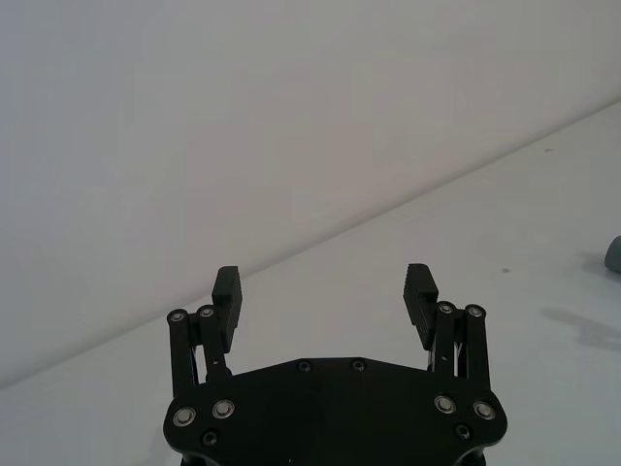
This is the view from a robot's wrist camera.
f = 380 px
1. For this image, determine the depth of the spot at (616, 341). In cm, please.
around 28.0 cm
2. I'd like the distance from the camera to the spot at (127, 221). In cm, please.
around 35.6 cm
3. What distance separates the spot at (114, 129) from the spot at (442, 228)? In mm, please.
around 340 mm
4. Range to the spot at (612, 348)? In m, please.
around 0.276 m
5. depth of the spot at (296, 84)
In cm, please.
around 36.6 cm
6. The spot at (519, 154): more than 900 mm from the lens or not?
no
